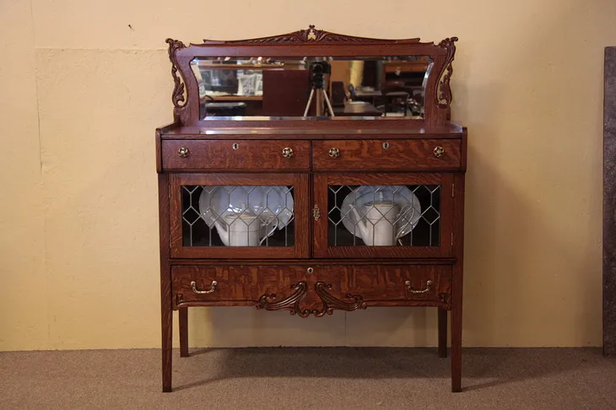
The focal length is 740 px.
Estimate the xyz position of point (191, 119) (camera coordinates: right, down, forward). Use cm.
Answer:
(-47, -35, 301)

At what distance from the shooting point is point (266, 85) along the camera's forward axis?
118 inches

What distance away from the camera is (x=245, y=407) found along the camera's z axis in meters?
2.68

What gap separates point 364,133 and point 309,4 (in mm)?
737

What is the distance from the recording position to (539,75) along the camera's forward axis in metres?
3.10

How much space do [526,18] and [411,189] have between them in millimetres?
973

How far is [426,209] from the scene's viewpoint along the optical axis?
8.84 feet

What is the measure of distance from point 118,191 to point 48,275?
0.48m

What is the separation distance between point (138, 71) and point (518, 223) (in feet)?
5.71

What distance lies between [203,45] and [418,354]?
1.58 m

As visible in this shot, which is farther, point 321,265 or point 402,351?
point 402,351

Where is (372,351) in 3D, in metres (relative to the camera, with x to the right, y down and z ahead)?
(0.28, 0.64, 3.22)

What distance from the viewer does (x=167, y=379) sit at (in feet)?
9.20

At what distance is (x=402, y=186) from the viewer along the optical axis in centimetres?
268

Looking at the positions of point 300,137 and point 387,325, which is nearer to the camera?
point 300,137

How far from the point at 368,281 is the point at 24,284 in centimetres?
153

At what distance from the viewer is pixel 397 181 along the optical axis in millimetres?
2658

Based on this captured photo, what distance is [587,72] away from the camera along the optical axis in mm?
3102

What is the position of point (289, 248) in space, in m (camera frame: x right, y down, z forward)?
(-0.07, 0.16, 2.70)

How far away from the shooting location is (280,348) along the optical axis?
3.26 meters
